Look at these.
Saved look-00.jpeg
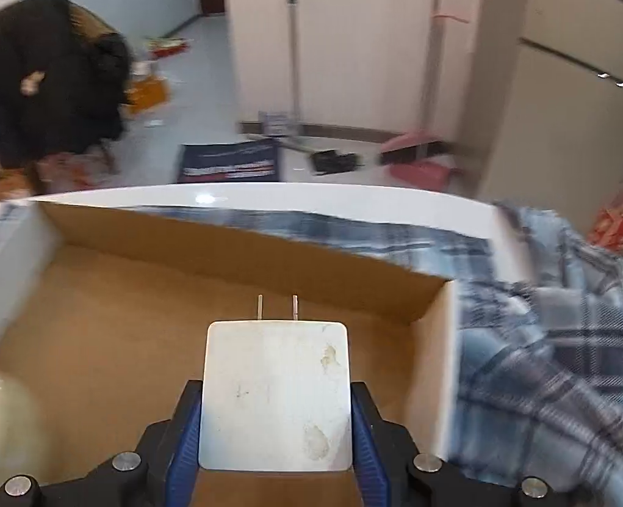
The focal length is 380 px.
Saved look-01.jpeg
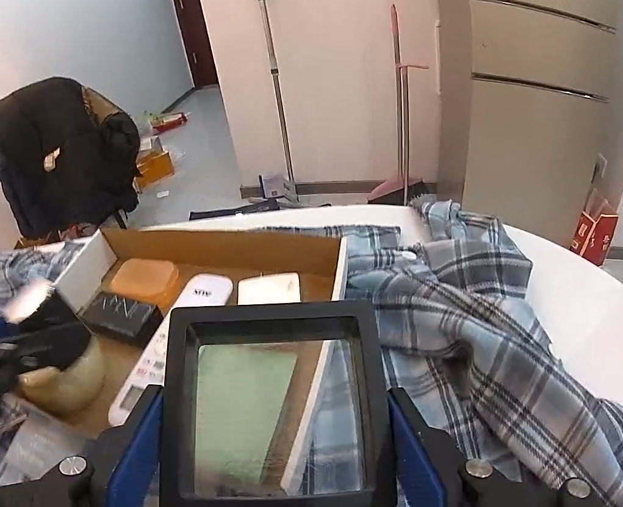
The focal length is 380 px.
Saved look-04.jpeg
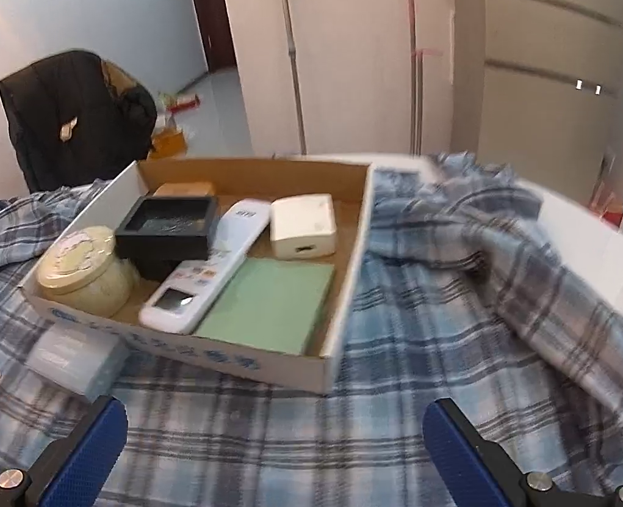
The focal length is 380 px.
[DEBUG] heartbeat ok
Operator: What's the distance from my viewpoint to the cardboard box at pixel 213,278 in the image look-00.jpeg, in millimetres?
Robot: 190 mm
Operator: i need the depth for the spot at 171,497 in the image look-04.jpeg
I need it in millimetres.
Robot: 151 mm
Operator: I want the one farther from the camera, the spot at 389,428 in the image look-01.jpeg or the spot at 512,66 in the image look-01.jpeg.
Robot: the spot at 512,66 in the image look-01.jpeg
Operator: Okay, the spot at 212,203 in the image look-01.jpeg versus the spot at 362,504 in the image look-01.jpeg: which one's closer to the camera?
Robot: the spot at 362,504 in the image look-01.jpeg
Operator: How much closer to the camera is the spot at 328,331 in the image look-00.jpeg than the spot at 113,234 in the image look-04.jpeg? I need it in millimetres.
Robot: 133 mm
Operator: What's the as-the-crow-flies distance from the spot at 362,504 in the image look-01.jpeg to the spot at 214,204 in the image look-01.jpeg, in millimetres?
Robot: 1865 mm
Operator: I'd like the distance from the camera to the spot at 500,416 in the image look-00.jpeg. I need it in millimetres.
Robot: 137 mm
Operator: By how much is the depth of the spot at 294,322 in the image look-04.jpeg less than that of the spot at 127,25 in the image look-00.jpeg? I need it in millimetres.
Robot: 2074 mm
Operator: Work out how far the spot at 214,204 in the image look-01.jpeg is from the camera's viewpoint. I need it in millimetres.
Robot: 1853 mm
